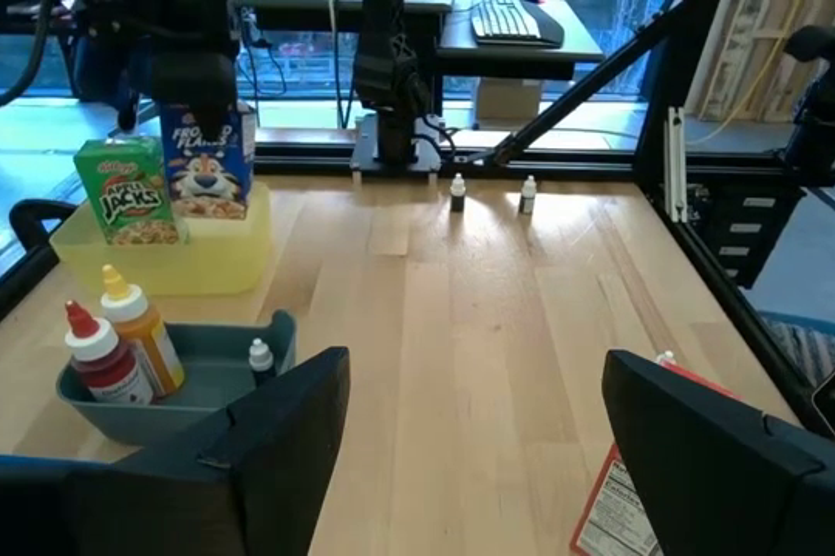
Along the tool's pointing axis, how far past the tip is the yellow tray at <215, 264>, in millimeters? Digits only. 372
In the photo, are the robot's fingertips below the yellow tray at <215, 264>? yes
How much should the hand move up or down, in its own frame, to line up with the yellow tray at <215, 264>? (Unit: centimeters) down: 10
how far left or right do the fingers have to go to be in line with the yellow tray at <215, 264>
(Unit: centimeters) left: 22
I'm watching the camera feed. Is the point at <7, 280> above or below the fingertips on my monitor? above
